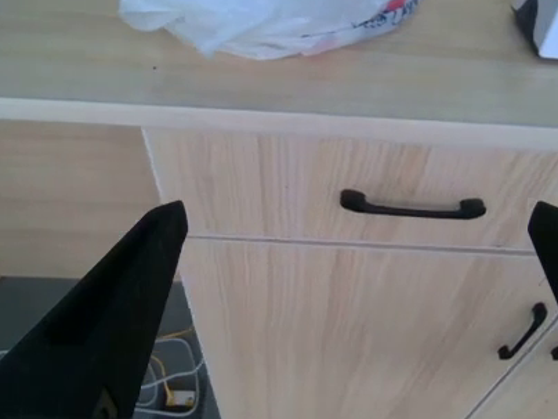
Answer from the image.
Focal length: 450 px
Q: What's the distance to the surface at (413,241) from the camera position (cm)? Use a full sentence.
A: Along the camera's viewing axis, the surface at (413,241) is 44.2 centimetres out.
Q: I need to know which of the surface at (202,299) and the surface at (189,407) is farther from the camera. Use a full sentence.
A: For the surface at (202,299) versus the surface at (189,407), the deeper object is the surface at (189,407).
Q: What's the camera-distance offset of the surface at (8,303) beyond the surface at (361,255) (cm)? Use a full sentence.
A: The depth offset of the surface at (8,303) relative to the surface at (361,255) is 87.2 centimetres.
